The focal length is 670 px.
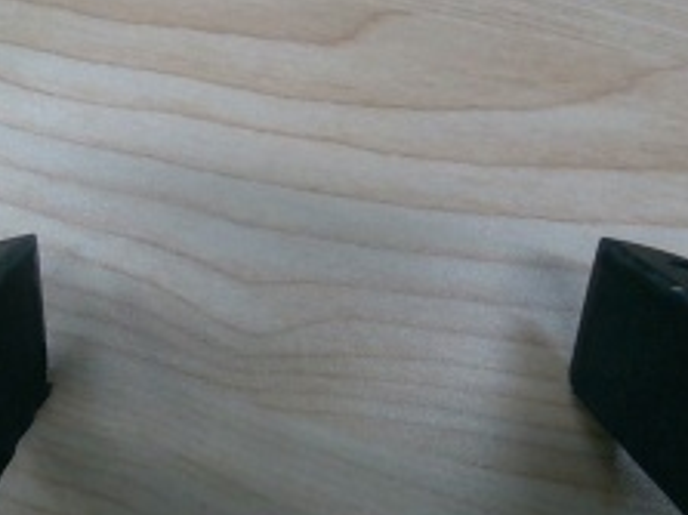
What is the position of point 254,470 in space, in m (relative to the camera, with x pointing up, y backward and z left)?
(-0.031, -0.097, 0.013)

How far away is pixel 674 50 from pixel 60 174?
0.12 m

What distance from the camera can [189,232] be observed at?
0.367ft

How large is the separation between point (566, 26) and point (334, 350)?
85mm

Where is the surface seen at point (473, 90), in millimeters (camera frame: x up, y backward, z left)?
(32, -133, -24)

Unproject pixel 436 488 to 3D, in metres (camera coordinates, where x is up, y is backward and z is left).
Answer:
(-0.033, -0.099, -0.013)

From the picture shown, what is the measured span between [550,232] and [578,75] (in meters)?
0.04

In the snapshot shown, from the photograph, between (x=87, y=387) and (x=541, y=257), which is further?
(x=541, y=257)

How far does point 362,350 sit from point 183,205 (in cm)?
3.9

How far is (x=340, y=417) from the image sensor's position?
0.333 ft

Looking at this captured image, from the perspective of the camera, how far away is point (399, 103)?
0.424 feet

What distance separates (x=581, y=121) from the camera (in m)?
0.13

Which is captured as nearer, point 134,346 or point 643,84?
point 134,346

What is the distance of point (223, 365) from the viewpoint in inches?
4.04

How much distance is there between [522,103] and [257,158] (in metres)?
0.05

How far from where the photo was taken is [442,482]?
3.92 inches

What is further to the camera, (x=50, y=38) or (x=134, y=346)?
(x=50, y=38)

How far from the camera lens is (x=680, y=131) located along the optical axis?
0.13m

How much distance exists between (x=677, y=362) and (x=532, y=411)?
3.1 centimetres

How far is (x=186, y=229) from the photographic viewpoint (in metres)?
0.11

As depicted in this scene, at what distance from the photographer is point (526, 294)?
11.5 centimetres
